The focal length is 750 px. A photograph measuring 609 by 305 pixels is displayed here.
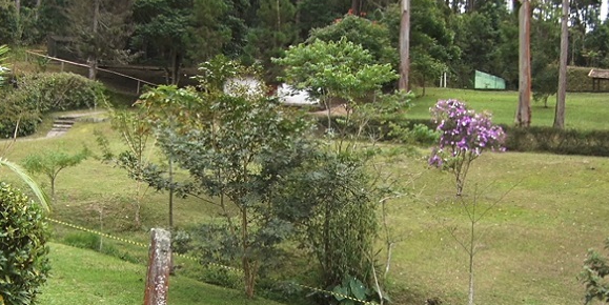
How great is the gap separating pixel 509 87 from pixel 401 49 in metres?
17.3

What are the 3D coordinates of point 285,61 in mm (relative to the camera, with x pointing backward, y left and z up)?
(-11516, 286, 1402)

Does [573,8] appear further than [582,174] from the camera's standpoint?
Yes

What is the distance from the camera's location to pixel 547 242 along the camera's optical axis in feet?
38.7

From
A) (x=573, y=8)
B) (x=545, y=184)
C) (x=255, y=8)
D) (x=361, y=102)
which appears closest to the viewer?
(x=361, y=102)

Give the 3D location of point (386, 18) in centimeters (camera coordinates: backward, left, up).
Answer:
(-2663, -295, 482)

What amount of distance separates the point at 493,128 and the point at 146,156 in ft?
21.2

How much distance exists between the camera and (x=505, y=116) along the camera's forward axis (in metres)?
24.6

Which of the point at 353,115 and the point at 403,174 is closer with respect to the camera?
the point at 353,115

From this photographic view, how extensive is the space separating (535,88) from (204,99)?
20193mm

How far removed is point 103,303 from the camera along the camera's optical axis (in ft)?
25.3

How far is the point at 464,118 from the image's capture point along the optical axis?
13.3 meters

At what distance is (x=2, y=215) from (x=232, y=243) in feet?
19.2

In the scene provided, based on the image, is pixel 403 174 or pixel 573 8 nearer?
pixel 403 174

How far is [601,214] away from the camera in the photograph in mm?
13293

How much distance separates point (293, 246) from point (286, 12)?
62.2 feet

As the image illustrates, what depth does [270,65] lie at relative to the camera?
27531mm

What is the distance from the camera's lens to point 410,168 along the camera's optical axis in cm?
1660

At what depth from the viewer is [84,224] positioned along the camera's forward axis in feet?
39.3

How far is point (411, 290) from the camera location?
31.5 feet

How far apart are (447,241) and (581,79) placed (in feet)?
87.0

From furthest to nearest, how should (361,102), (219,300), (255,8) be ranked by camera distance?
1. (255,8)
2. (361,102)
3. (219,300)

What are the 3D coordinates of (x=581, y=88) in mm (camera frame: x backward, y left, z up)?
(-35387, -13341, 3062)
